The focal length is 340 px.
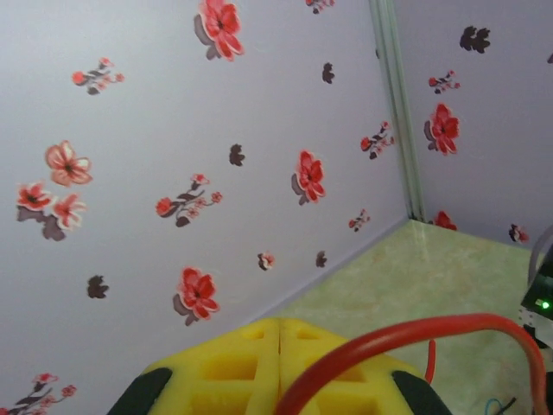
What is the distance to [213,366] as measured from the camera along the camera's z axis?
70mm

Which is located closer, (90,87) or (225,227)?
(90,87)

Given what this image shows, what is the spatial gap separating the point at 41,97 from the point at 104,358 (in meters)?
0.435

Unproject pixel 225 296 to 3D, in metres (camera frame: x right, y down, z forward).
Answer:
(-0.102, 0.182, 0.687)

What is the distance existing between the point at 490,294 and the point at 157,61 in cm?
68.3

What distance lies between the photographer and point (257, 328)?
0.082 meters

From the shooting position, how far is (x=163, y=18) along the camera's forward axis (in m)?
0.544

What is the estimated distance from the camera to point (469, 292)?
0.596 metres

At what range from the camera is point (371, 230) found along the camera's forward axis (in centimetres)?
86.2

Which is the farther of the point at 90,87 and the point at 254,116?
the point at 254,116

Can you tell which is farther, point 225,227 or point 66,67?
point 225,227

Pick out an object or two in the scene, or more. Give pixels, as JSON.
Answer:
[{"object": "red cable", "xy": [415, 333]}]

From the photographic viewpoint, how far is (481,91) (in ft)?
2.153

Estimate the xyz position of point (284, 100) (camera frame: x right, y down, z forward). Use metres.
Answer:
(0.016, -0.213, 0.679)

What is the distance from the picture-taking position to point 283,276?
750 millimetres

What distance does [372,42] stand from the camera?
0.762 metres

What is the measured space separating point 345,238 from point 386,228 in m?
0.140

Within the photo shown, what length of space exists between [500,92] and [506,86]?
1.3 centimetres
